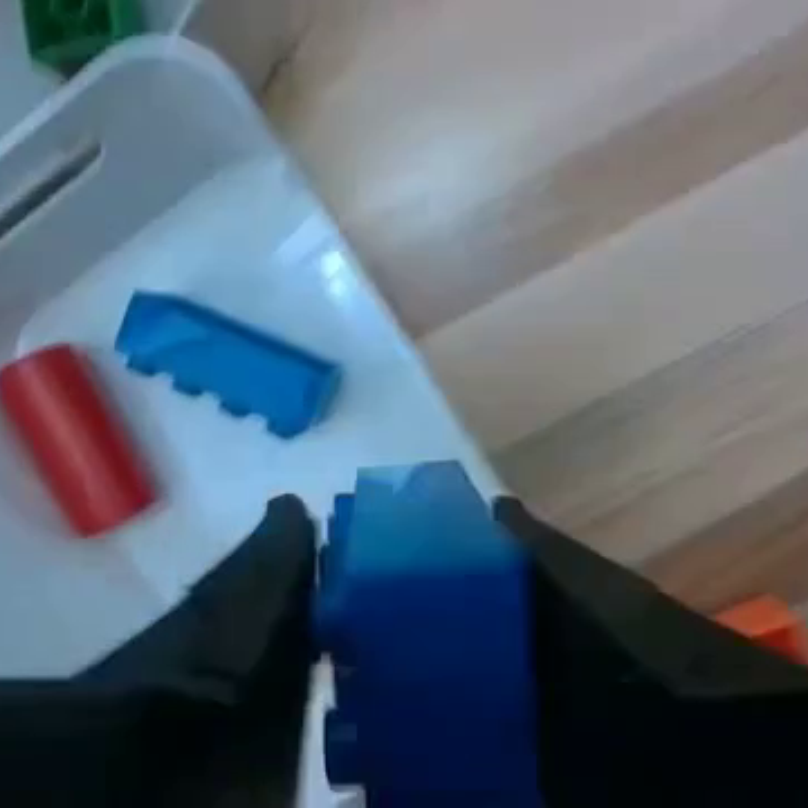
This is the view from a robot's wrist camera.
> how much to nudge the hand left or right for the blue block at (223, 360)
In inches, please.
Left by 1.6 inches
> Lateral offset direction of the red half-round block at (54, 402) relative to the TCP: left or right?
Left
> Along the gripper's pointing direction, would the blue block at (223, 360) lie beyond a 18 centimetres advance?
No
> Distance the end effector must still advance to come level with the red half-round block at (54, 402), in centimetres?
12.2 centimetres
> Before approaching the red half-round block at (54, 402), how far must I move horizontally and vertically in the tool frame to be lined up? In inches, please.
Left by 3.8 inches, down by 0.9 inches
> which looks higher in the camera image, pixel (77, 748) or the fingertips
The fingertips
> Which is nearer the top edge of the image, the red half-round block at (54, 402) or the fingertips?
The red half-round block at (54, 402)
